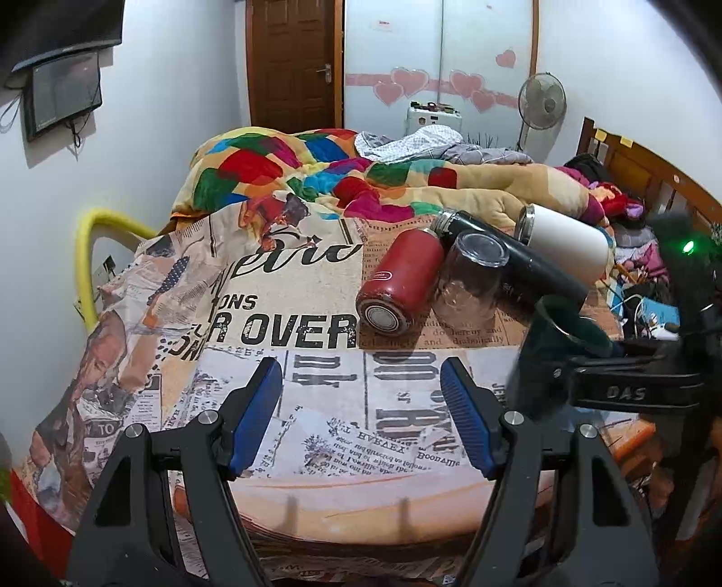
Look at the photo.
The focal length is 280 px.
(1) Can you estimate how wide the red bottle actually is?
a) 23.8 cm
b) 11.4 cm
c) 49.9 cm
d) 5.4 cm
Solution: d
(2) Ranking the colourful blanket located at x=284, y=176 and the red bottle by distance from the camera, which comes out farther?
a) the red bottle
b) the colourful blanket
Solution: b
